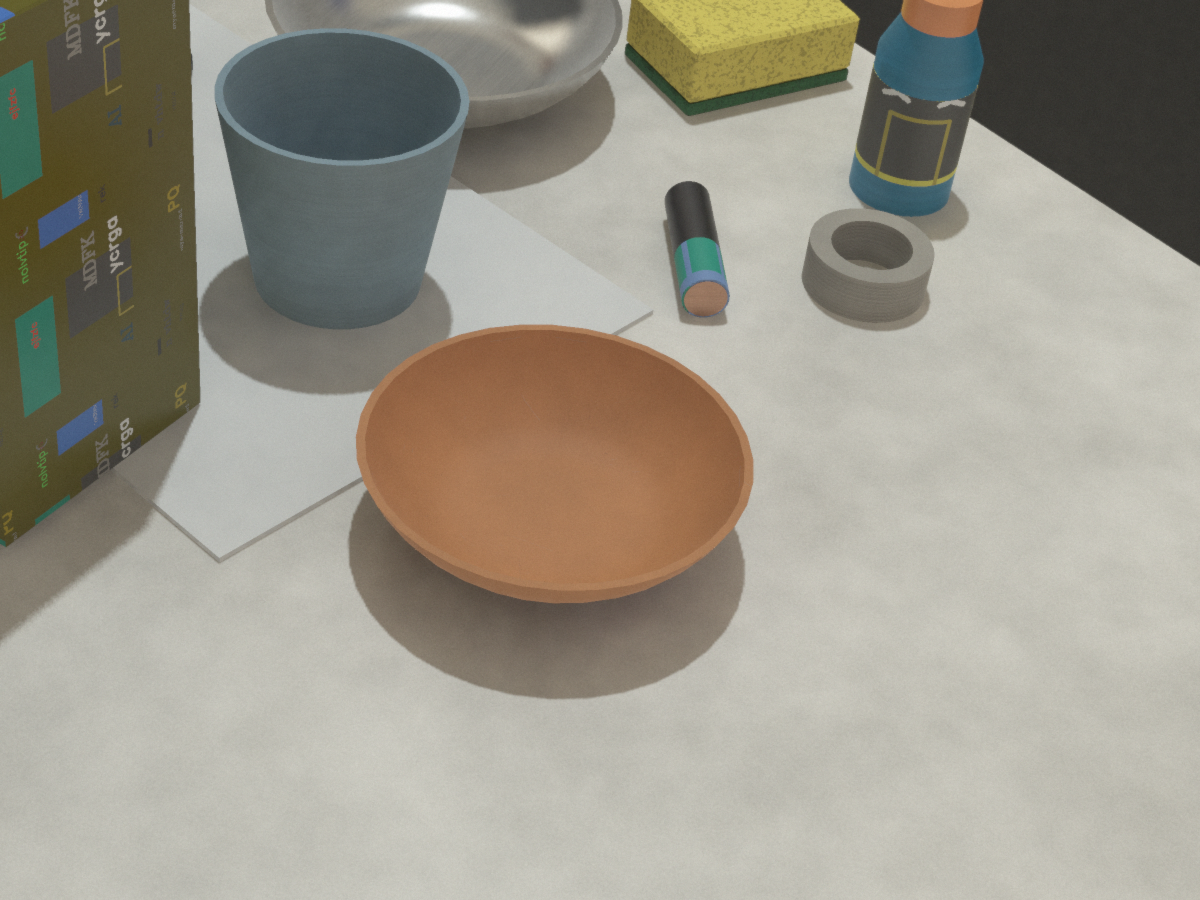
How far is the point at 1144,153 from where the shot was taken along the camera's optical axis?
2359 millimetres

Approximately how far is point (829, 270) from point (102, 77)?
0.304 m

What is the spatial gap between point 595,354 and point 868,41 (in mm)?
1836

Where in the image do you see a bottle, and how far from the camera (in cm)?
(918, 107), 83.2 cm

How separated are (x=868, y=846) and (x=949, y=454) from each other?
18.5cm

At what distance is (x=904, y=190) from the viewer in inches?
33.75

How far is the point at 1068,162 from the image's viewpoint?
2328mm

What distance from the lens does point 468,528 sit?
69.2 cm

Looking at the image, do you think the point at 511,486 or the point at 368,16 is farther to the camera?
the point at 368,16

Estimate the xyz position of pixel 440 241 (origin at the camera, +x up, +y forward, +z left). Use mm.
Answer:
(81, 816, 62)

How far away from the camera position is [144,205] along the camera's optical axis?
0.652 m

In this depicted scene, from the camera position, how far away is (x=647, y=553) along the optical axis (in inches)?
27.15

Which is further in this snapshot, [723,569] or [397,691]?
[723,569]

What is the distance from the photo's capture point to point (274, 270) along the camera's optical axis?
0.755 meters

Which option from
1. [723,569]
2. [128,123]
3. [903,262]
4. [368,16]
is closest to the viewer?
[128,123]

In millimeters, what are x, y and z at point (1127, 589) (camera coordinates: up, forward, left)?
(-47, 712, -178)

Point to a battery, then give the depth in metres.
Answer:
[696, 249], 0.802 metres

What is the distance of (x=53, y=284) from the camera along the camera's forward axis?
63.0 cm

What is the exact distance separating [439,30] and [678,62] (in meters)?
0.109
